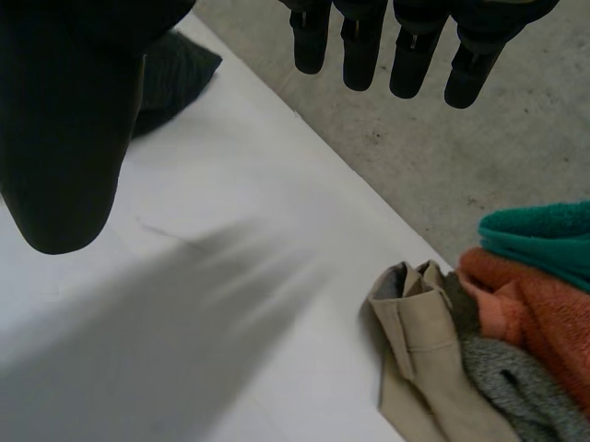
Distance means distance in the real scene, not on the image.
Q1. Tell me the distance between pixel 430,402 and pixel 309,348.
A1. 9.3 cm

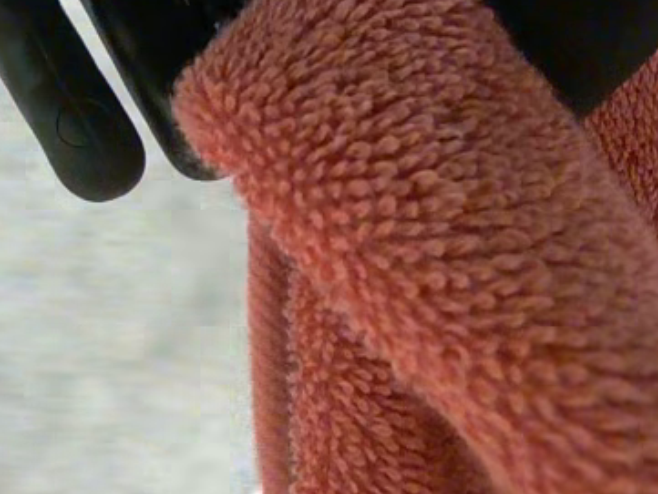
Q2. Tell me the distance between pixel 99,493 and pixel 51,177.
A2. 28.5 cm

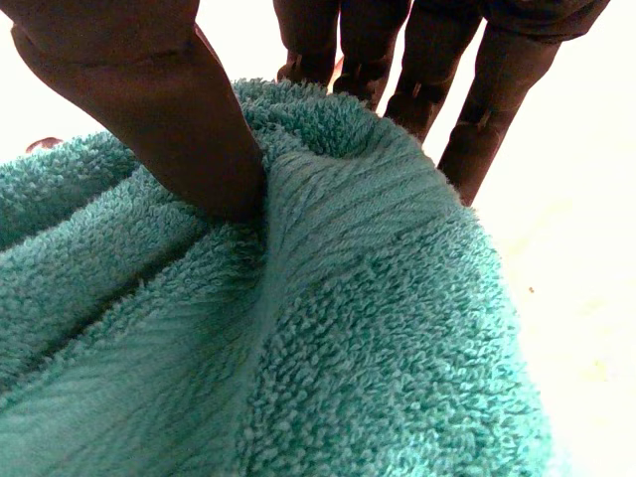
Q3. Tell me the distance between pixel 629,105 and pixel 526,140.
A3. 14.5 cm

